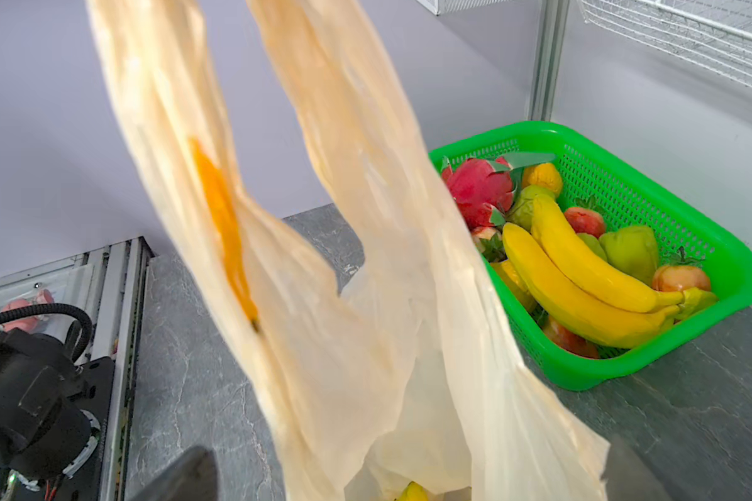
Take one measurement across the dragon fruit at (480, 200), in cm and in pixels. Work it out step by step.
Physical size ≈ 8.7 cm
Opposite edges: (474, 158), (485, 226)
Size in pixels = √((485 − 474)² + (226 − 158)²) = 69 px
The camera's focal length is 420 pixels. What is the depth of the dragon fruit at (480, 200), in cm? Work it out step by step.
Distance from the camera = focal length × physical size / size in pixels = 420 × 8.7 / 69 = 53.0 cm
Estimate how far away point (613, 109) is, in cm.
66.2
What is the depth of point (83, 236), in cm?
64.4
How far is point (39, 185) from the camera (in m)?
0.583
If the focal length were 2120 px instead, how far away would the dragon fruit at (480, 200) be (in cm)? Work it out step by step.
Distance from the camera = focal length × physical size / size in pixels = 2120 × 8.7 / 69 = 267.3 cm
